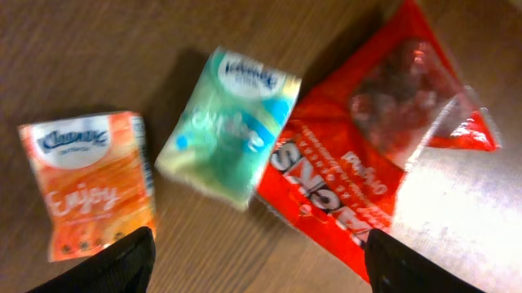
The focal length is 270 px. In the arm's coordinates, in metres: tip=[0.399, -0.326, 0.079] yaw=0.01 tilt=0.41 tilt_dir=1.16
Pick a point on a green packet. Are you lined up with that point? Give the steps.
Green packet: pixel (214, 154)
Where the gripper would land: (244, 209)
Gap right in the image ≈ -0.015 m
Gap up in the image ≈ 0.027 m
Image right, in the arm's axes = (cos(yaw), sin(yaw)) = (cos(0.01), sin(0.01)) = (1.000, 0.010)
Image up, in the arm's axes = (-sin(yaw), cos(yaw)) = (-0.010, 1.000)
Move = gap right · image right + gap up · image up = -0.015 · (1.000, 0.010) + 0.027 · (-0.010, 1.000) = (-0.015, 0.027) m
Target = tip + move = (0.399, -0.326) + (-0.015, 0.027) = (0.384, -0.299) m
Length of the move = √((-0.015)² + 0.027²) = 0.031 m
Lined up (within 0.02 m)? 0.031 ≥ 0.02, so no
